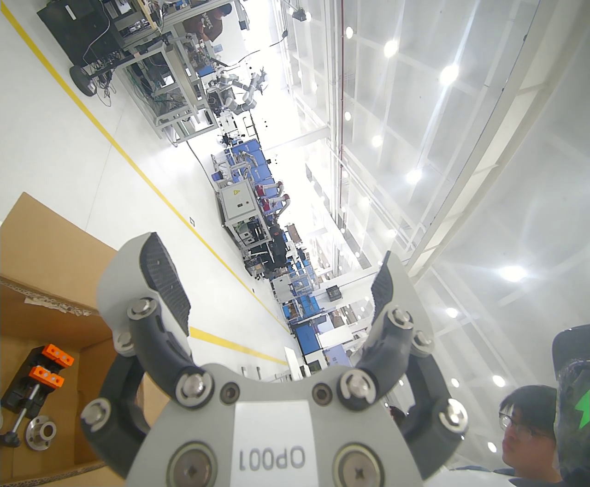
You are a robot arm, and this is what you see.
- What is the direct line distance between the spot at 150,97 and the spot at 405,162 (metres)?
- Around 5.147 metres.
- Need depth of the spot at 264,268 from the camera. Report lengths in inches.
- Depth: 232.6 inches.
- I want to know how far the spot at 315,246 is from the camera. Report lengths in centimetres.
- That's 839.6 centimetres.
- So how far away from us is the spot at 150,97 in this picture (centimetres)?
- It's 322.6 centimetres away.
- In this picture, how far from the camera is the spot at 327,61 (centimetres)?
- I'd say 575.2 centimetres.
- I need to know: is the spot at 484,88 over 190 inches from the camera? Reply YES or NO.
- NO
